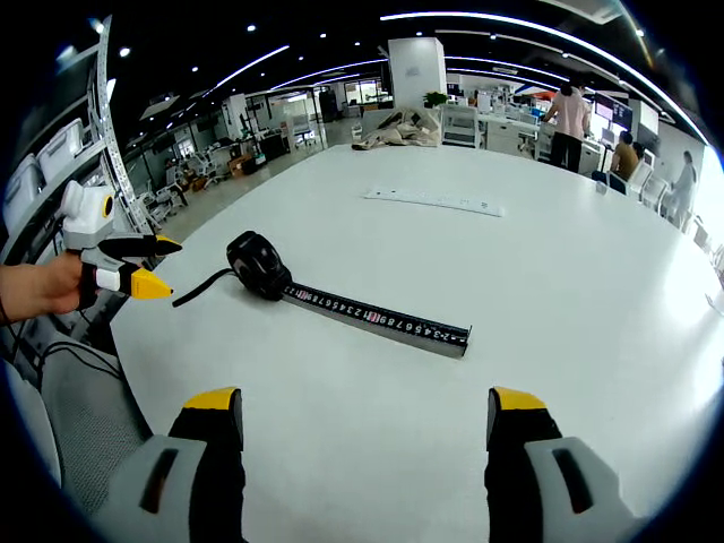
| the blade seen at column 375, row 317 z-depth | 25.4 centimeters |
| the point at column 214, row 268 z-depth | 39.1 centimeters |
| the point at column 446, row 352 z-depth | 22.0 centimeters |
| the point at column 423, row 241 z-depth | 36.2 centimeters |
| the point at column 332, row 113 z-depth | 511.0 centimeters |
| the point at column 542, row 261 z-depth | 29.6 centimeters |
